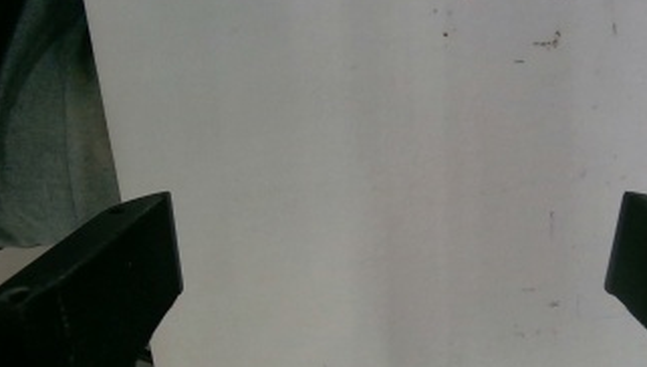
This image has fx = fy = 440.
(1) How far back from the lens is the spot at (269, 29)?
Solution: about 9.0 in
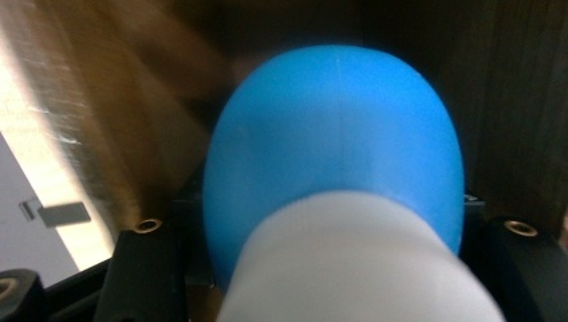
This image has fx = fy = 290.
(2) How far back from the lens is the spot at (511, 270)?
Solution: about 2.7 in
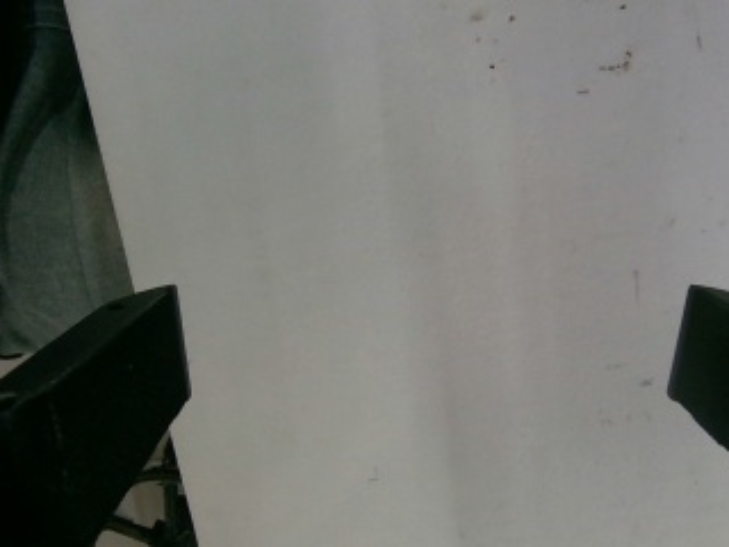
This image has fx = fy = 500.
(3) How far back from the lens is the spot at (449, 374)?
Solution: about 9.2 in
